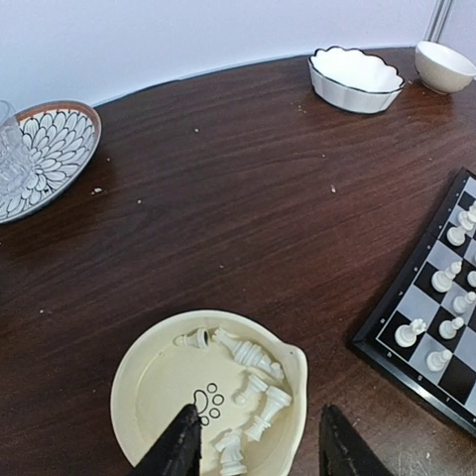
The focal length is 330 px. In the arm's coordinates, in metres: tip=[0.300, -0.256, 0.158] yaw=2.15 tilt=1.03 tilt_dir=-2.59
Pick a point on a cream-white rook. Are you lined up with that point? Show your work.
Cream-white rook: at (279, 399)
Where the gripper would land if it went straight down: (252, 435)
Gap right in the image: about 0.018 m
Gap up in the image: about 0.025 m
Image right, in the arm's axes = (cos(yaw), sin(yaw)) = (cos(2.15), sin(2.15)) = (-0.547, 0.837)
Image up, in the arm's axes = (-sin(yaw), cos(yaw)) = (-0.837, -0.547)
Move = gap right * image right + gap up * image up = 0.018 * (-0.547, 0.837) + 0.025 * (-0.837, -0.547) = (-0.031, 0.001) m
New position = tip + move = (0.300, -0.256) + (-0.031, 0.001) = (0.269, -0.255) m
Length of the move = sqrt((-0.031)^2 + 0.001^2) = 0.031 m
Lined up (within 0.02 m)? 0.031 >= 0.02, so no
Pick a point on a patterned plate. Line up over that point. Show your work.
Patterned plate: at (62, 129)
Where the gripper would land if it went straight down: (252, 435)
Gap right in the image: about -0.255 m
Gap up in the image: about 0.323 m
Image right, in the arm's axes = (cos(yaw), sin(yaw)) = (cos(2.15), sin(2.15)) = (-0.547, 0.837)
Image up, in the arm's axes = (-sin(yaw), cos(yaw)) = (-0.837, -0.547)
Move = gap right * image right + gap up * image up = -0.255 * (-0.547, 0.837) + 0.323 * (-0.837, -0.547) = (-0.131, -0.390) m
New position = tip + move = (0.300, -0.256) + (-0.131, -0.390) = (0.169, -0.646) m
Length of the move = sqrt((-0.131)^2 + (-0.390)^2) = 0.411 m
Lined up already (within 0.02 m)? 0.411 >= 0.02, so no
